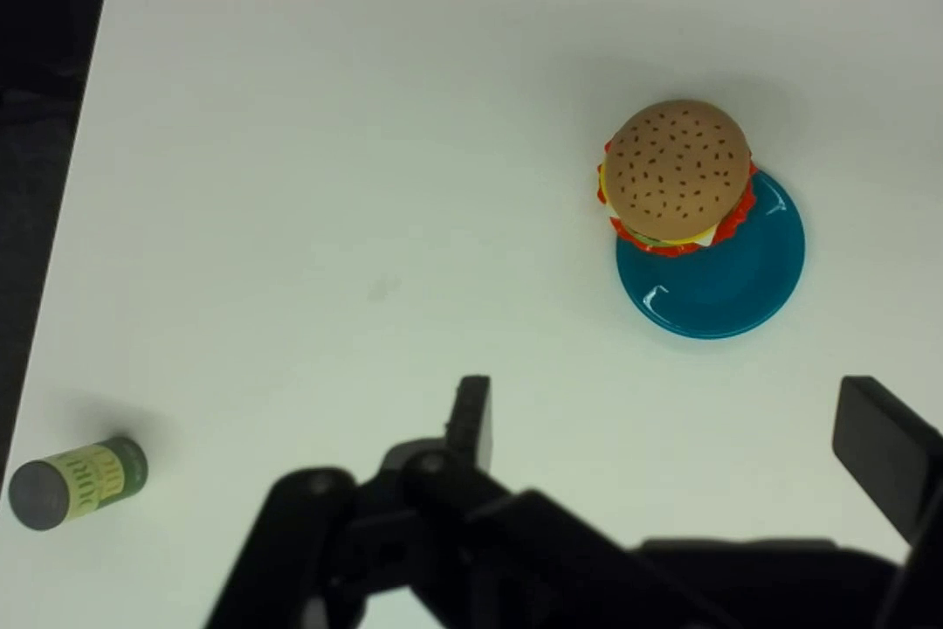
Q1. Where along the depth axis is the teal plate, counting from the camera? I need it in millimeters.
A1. 354

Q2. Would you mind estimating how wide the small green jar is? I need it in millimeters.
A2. 42

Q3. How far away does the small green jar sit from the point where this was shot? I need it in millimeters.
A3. 400

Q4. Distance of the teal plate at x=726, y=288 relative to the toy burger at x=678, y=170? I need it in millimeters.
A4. 91

